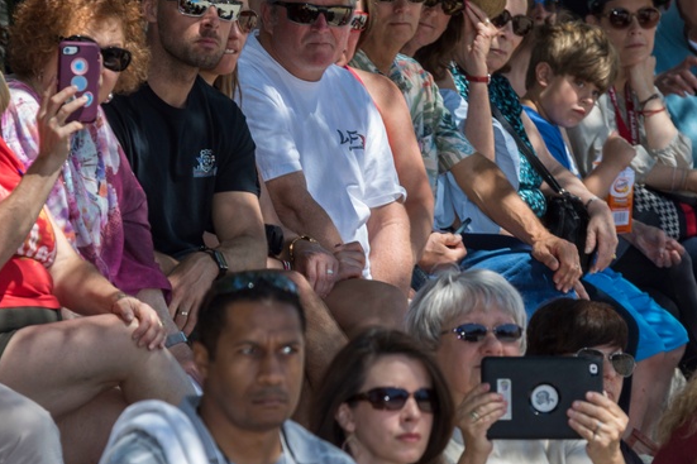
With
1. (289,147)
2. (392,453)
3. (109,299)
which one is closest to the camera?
(392,453)

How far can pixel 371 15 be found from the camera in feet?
44.1

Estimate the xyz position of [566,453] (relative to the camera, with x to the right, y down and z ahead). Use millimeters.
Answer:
(565, 575, 9819)

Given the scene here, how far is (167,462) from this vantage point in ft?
24.8

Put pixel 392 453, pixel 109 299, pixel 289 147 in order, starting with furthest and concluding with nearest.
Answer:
pixel 289 147 → pixel 109 299 → pixel 392 453

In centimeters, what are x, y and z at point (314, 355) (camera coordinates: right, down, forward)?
(-10, 36, 1111)

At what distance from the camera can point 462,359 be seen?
10.2 meters

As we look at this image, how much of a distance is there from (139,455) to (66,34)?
13.1ft

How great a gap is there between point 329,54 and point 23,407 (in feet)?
11.3

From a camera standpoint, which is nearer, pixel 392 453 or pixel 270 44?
pixel 392 453

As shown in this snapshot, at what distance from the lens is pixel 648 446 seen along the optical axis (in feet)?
43.2

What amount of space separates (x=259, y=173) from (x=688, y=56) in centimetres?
478

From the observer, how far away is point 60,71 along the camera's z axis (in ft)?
33.8

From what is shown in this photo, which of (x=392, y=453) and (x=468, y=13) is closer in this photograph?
(x=392, y=453)

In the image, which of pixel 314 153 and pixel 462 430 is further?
pixel 314 153

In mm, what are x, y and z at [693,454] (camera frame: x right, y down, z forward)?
(1020, 658, 11168)

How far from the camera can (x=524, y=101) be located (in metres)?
15.3

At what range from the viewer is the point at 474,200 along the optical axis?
1401 centimetres

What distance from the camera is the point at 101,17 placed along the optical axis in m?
11.4

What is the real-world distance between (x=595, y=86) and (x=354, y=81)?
1981 millimetres

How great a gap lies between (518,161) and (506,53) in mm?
663

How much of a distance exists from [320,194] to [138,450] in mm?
5156

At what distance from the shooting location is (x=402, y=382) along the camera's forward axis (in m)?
8.78
